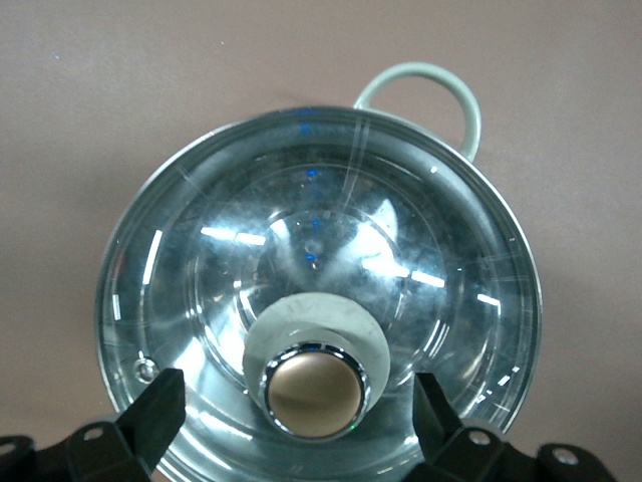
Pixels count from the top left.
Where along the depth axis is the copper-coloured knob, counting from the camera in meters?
0.15 metres.

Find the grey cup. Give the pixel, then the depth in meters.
Not found.

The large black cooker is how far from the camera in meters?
Can't see any large black cooker.

